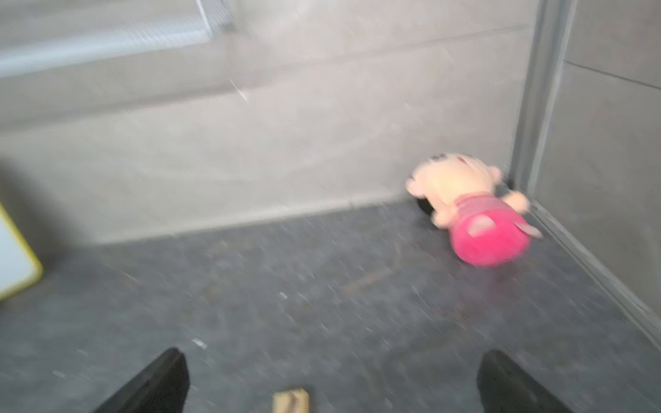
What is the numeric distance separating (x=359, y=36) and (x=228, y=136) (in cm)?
25.3

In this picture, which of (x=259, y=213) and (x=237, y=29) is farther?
(x=259, y=213)

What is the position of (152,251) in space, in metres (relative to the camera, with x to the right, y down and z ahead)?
(-0.299, 0.069, 0.519)

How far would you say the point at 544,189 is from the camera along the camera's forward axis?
50.1 centimetres

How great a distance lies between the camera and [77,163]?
510 millimetres

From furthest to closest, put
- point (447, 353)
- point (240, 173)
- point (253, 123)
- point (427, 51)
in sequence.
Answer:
point (240, 173), point (253, 123), point (427, 51), point (447, 353)

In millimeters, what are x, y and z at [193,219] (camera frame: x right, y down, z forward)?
(-254, 22, 570)

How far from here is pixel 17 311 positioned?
458 mm

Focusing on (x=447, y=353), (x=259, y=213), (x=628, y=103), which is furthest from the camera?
(x=259, y=213)

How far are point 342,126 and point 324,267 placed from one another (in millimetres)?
215

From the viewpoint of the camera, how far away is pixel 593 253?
1.385 ft

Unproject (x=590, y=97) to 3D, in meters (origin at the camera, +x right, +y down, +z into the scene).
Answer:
(0.348, -0.137, 0.386)

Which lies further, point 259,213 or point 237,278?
point 259,213

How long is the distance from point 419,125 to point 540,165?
0.214 metres

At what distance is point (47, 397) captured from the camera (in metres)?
0.349

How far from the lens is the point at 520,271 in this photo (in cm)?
37.5

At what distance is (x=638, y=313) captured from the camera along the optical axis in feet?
1.052

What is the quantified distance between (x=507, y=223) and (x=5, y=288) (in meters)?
0.710

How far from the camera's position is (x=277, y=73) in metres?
0.445

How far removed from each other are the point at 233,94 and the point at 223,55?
5.2 cm

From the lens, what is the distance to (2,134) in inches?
19.03

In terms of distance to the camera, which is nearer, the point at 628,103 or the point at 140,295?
the point at 628,103

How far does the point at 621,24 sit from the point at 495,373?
0.448m
